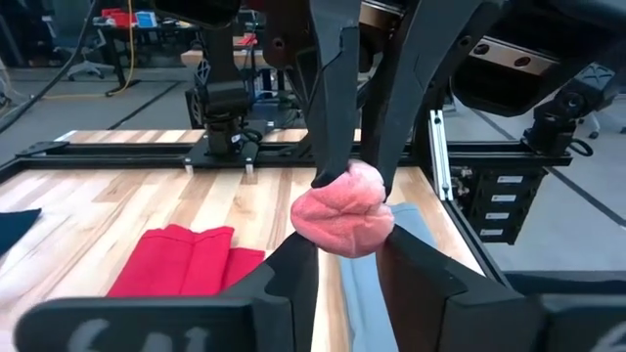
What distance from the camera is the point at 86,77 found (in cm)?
409.5

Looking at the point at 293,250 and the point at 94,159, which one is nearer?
the point at 293,250

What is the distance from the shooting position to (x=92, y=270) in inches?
14.28

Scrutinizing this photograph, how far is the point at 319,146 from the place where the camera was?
99mm

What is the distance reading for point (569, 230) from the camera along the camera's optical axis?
1740 millimetres

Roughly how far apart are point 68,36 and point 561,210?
5.163 m

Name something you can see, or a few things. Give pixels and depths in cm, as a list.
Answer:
- table (127, 199): 49.0 cm
- pink produce (343, 215): 8.9 cm

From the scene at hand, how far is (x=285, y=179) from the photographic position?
1.789 ft

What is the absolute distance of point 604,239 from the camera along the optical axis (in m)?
1.675

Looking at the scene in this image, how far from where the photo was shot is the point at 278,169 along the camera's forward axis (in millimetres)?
577

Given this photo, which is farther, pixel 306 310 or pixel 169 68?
pixel 169 68

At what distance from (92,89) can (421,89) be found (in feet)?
15.685

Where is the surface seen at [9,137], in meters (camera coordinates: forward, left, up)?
(2.642, 2.585, 0.350)

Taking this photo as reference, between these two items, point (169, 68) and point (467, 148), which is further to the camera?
point (169, 68)

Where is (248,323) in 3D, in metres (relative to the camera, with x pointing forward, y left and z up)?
(0.036, 0.008, -0.016)

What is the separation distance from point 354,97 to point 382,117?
11 mm

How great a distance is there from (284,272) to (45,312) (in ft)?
0.134

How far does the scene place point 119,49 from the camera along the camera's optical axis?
384.2cm
